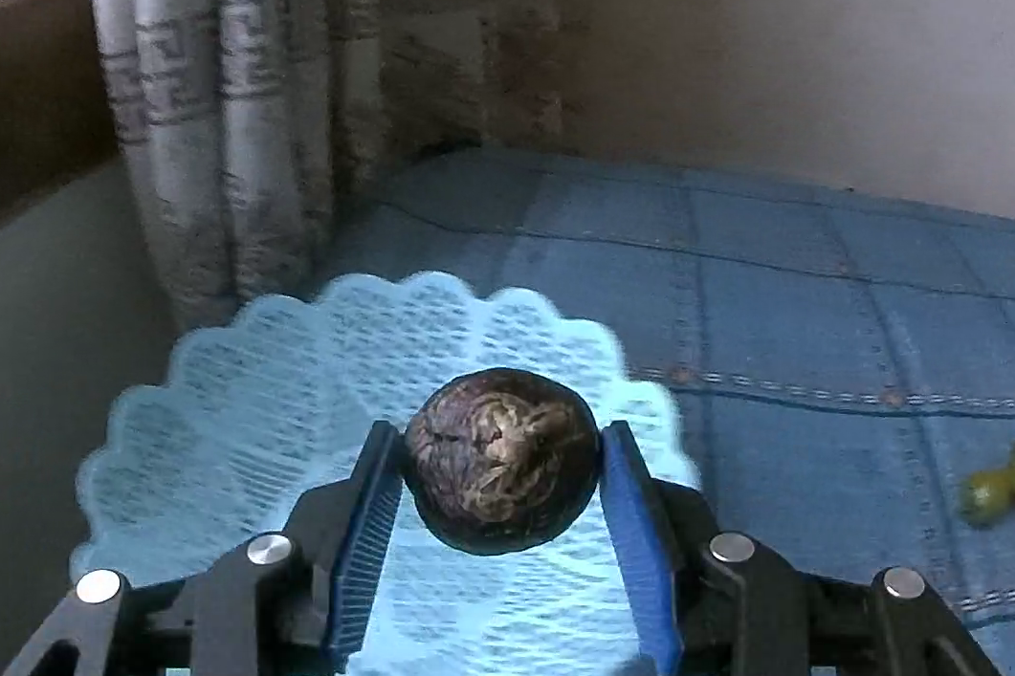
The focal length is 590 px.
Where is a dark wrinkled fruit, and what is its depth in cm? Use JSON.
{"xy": [498, 473], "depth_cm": 10.0}
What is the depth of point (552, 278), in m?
0.366
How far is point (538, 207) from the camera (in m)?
0.450
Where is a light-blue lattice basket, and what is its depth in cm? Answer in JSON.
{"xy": [274, 430], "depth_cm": 25.0}
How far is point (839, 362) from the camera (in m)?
0.298
